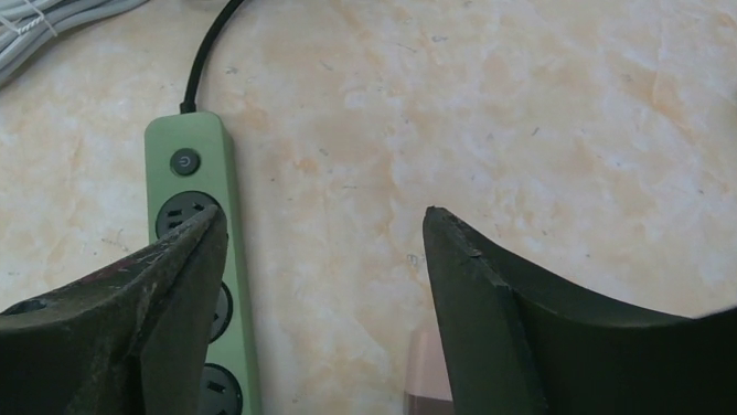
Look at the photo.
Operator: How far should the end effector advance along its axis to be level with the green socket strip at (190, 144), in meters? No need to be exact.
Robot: Roughly 0.10 meters.
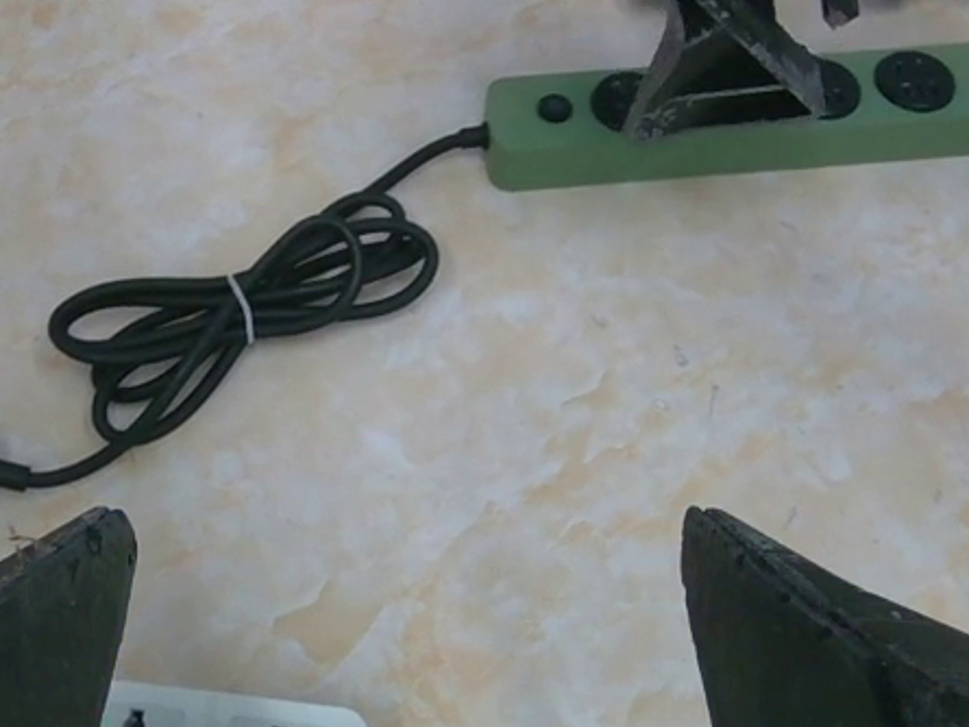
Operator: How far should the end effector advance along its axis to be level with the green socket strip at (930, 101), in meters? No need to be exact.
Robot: Roughly 0.31 meters.
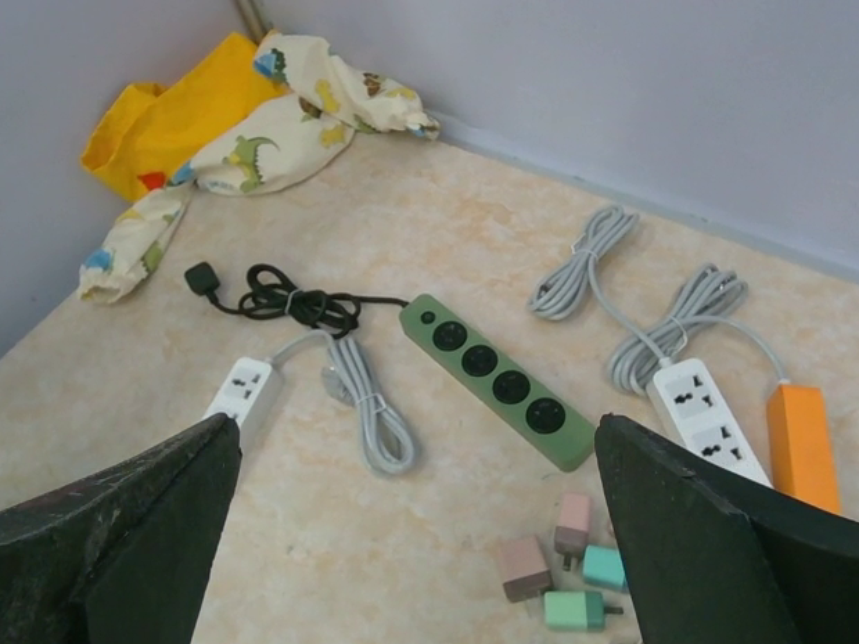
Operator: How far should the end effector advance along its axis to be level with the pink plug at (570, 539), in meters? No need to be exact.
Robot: Roughly 0.11 meters.
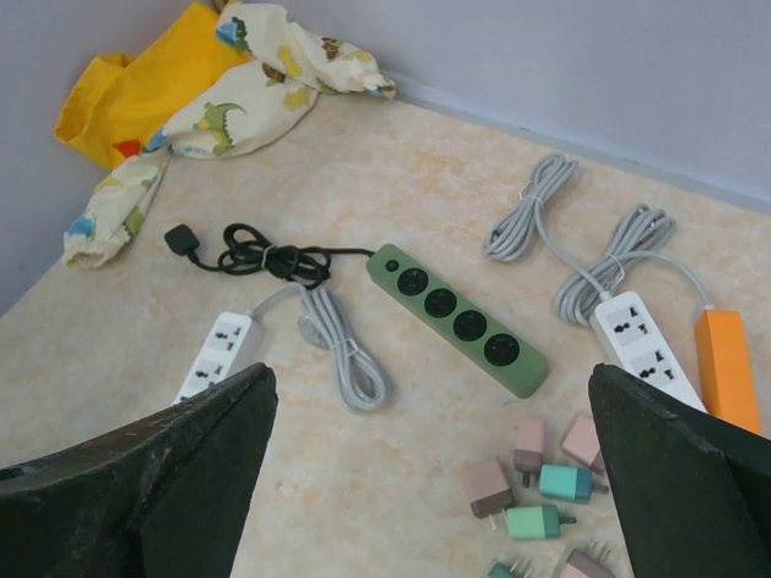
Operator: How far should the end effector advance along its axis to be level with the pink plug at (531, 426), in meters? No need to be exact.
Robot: Roughly 0.15 meters.
